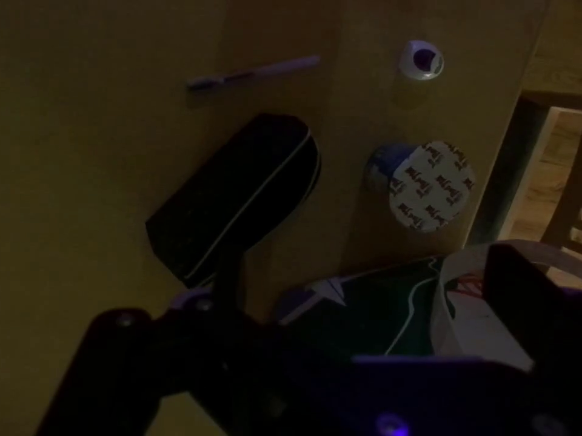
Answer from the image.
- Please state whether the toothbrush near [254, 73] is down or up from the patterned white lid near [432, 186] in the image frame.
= up
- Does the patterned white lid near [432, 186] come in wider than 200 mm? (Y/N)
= N
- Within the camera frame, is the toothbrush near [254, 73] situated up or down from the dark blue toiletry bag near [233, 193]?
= up
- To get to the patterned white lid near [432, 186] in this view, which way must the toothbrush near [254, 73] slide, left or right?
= right
